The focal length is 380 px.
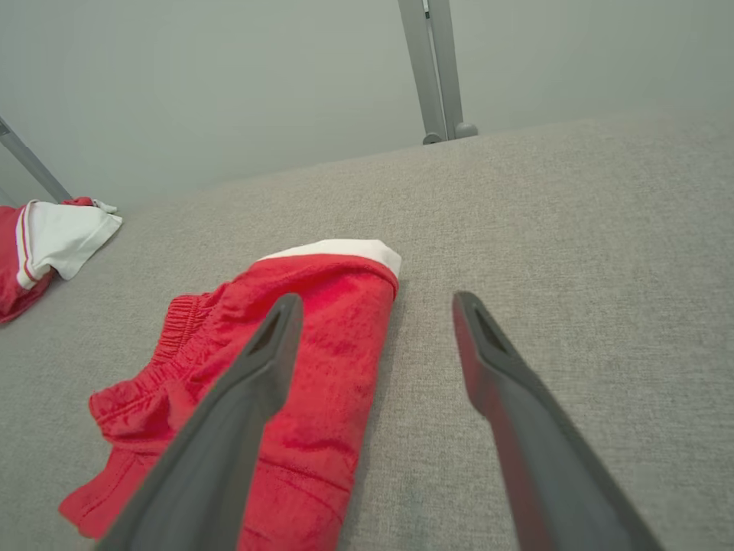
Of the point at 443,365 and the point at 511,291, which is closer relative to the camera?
the point at 443,365

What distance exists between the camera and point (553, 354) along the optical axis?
0.195 metres

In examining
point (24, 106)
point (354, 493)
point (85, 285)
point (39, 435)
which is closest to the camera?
point (354, 493)

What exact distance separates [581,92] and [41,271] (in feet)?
2.656

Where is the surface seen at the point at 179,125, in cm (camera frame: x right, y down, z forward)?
(-40.5, -32.2, 79.7)

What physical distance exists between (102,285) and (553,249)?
1.369ft

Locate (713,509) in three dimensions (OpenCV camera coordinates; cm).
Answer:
(13.3, 8.9, 13.8)

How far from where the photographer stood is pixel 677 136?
29.8 centimetres

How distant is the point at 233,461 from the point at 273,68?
0.756m

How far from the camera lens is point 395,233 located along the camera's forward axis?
0.298m

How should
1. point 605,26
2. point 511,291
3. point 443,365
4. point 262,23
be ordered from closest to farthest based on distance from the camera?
1. point 443,365
2. point 511,291
3. point 605,26
4. point 262,23

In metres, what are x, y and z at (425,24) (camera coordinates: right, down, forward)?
(0.094, -0.403, 0.597)

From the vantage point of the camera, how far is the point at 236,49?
0.667 m

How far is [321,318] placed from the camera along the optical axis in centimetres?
19.8

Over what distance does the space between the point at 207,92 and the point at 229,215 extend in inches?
18.51

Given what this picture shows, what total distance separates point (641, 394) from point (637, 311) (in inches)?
1.88

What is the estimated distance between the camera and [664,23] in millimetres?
535

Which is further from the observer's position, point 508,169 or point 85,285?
point 85,285

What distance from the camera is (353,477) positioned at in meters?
0.173

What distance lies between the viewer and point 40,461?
250 millimetres

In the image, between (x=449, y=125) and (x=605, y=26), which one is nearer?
(x=605, y=26)

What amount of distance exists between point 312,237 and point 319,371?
0.540 feet

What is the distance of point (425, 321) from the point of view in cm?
23.1
